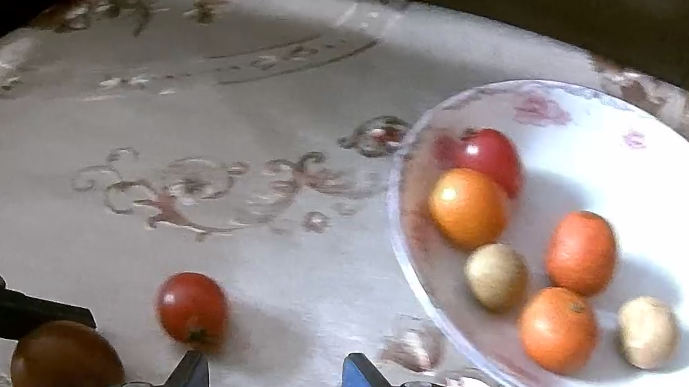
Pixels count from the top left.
If someone looked at this image through the back of the sheet, on which side of the brown round fruit at (64, 359) would they see the red tomato at (191, 303), right or left?
Left.
Held up as a printed transparency and seen from its printed side, which side of the brown round fruit at (64, 359) would the red tomato at (191, 303) be on, right or left?
Right.
Which side edge, right or left, would the white flowered plate at (592, 151) leave the frame through if it took the shortest horizontal path out?
Right.
